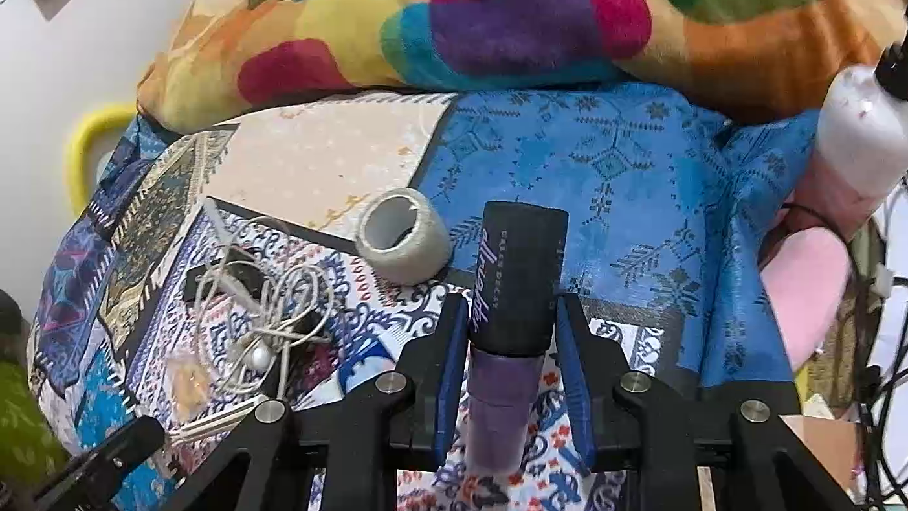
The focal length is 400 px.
gripper aperture needed for the tape roll?
0.035 metres
How far off is the tape roll from whoever took this picture?
0.169 metres
